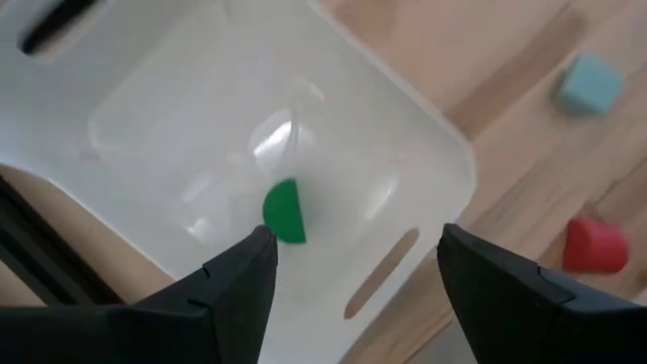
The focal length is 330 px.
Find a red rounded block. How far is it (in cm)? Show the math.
Position in the image: (596, 249)
Endpoints: (594, 272), (599, 224)
Apparent size = sqrt((599 - 594)^2 + (272 - 224)^2) = 48 px
Physical size: about 3.4 cm
Distance from the camera = focal length * physical size / apparent size = 330 * 3.4 / 48 = 23.4 cm
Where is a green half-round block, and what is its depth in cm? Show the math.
Position in the image: (281, 207)
Endpoints: (276, 184), (287, 242)
Apparent size = sqrt((287 - 276)^2 + (242 - 184)^2) = 59 px
Physical size: about 3.9 cm
Distance from the camera = focal length * physical size / apparent size = 330 * 3.9 / 59 = 21.8 cm
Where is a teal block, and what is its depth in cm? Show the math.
Position in the image: (589, 91)
Endpoints: (566, 74), (612, 102)
Apparent size = sqrt((612 - 566)^2 + (102 - 74)^2) = 54 px
Physical size: about 3.8 cm
Distance from the camera = focal length * physical size / apparent size = 330 * 3.8 / 54 = 23.2 cm
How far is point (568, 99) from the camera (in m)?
0.228
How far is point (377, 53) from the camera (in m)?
0.225
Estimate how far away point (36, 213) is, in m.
0.205
